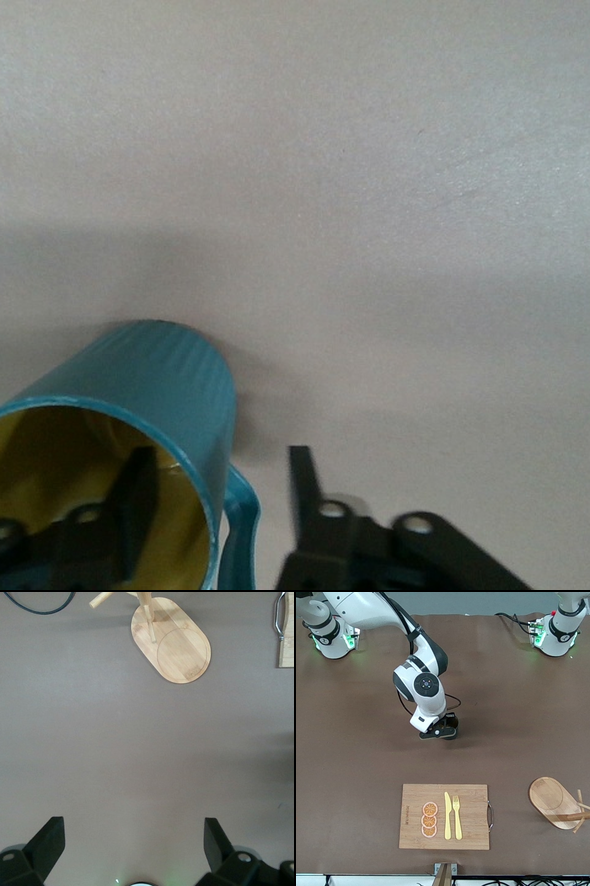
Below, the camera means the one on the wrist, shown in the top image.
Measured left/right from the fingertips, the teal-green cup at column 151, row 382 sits 2 centimeters to the left.
